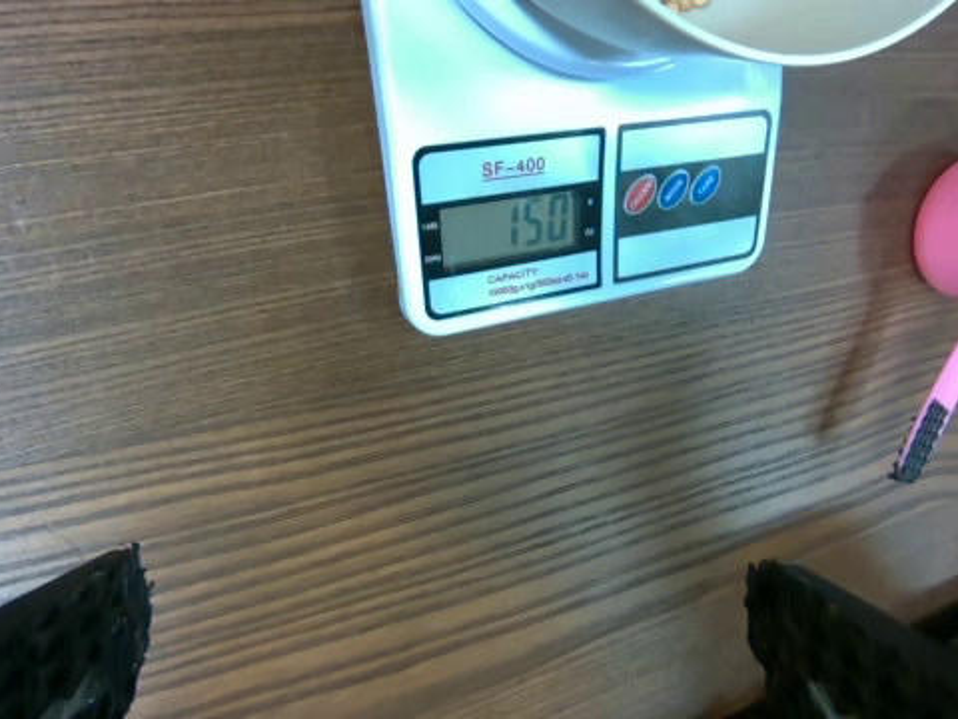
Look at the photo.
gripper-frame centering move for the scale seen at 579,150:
right 1.5 inches, up 1.6 inches
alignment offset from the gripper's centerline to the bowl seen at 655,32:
right 1.6 inches, up 2.9 inches
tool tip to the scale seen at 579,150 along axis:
6.0 inches
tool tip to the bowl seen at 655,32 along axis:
3.2 inches
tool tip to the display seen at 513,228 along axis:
5.5 inches
